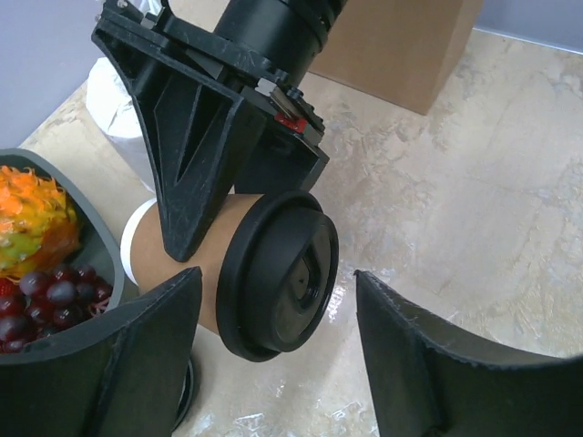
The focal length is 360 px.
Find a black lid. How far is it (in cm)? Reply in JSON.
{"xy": [280, 266], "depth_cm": 15.1}
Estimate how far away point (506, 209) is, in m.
0.350
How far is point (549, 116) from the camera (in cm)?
39.5
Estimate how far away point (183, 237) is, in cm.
16.4
